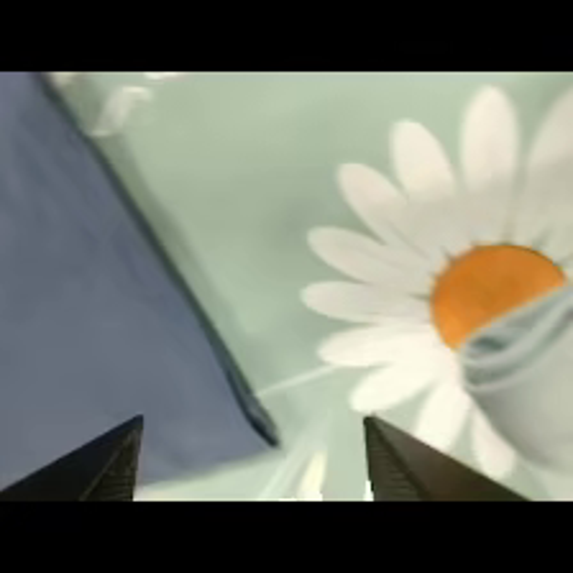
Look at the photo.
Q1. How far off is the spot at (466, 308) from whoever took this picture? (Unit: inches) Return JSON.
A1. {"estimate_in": 7.2}

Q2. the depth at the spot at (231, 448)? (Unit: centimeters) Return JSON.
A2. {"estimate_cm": 25.9}

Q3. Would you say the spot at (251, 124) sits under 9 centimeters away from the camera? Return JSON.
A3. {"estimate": false}

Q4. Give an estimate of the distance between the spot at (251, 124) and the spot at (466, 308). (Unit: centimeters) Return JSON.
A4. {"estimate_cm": 9.1}

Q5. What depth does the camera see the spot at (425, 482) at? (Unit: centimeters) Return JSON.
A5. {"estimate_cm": 14.6}

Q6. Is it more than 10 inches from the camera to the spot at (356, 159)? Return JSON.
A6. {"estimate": false}

